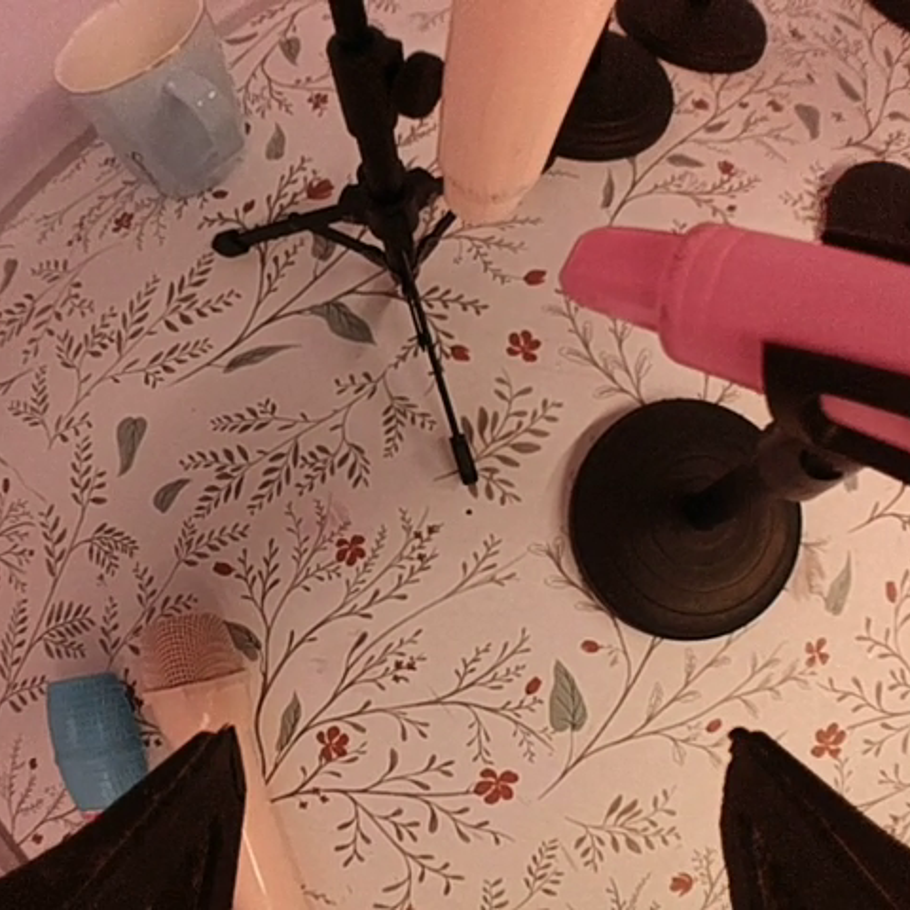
In a depth map where nearer surfaces are rendered brighter, which of the pink microphone seen at (725, 292) or the tripod seen at (380, 86) would appear darker? -> the tripod
Which direction, right or left from the camera's perspective, does the pink microphone seen at (725, 292) travel if someone pushes it directly away from the tripod seen at (380, 86)? -> right
From the wrist camera's view, on which side of the gripper, left or right, could another object sit without sharing the pink microphone seen at (725, 292)'s side? -> left
In which direction, left or right, would the short round-based stand seen at (679, 579) travel across the frame if it were brought toward the middle? -> left
